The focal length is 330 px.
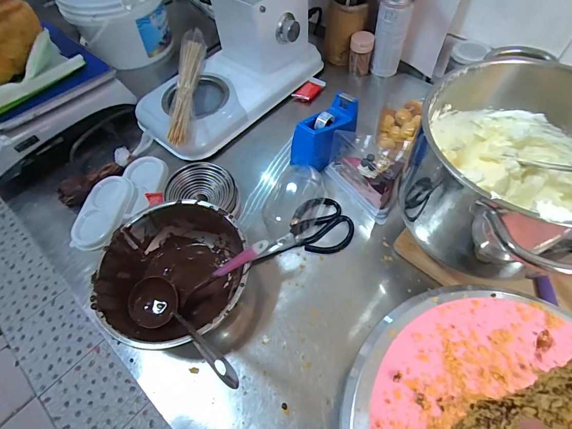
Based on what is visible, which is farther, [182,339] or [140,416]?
[140,416]

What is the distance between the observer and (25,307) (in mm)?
1281

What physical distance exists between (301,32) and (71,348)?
130.3 centimetres

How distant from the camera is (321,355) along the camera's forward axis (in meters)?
0.442

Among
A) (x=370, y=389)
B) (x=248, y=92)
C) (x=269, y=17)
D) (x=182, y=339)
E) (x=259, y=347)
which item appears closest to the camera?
(x=370, y=389)

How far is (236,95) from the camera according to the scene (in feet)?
2.235

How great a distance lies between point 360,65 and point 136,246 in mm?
607

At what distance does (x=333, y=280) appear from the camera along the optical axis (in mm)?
500

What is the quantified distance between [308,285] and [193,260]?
0.628 feet

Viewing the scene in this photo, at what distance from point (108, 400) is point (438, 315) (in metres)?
1.209

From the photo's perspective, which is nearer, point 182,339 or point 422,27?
point 182,339

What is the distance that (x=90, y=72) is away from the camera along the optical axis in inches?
24.66

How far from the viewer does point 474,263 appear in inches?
16.90

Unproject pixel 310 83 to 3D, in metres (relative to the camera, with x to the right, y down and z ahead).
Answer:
(0.055, -0.293, 0.732)

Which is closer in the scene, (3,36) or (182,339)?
(182,339)

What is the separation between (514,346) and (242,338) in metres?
0.383

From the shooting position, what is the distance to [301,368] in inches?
17.13

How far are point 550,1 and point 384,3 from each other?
10.43 inches

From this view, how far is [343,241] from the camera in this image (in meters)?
0.533

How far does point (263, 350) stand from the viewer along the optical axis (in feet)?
1.493

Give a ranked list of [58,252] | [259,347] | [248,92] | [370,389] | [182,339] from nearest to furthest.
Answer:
[370,389] < [182,339] < [259,347] < [58,252] < [248,92]

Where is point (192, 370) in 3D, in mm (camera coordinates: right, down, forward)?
(-128, 213, 446)

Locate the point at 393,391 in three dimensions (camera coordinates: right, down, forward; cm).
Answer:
(10.0, 16.4, 30.4)
